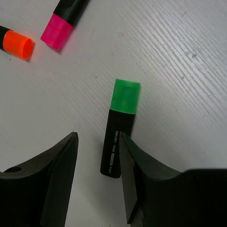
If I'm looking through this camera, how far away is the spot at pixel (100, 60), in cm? Close to 20.6 centimeters.
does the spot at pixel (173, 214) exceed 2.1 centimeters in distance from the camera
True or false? true
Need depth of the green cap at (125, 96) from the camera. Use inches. 7.4 inches or so.
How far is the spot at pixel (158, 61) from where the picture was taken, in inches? Estimated at 7.4 inches.
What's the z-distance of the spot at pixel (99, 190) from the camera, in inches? Somewhere near 8.6 inches.
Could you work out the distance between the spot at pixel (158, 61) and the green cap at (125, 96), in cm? Looks like 4.8 centimeters.
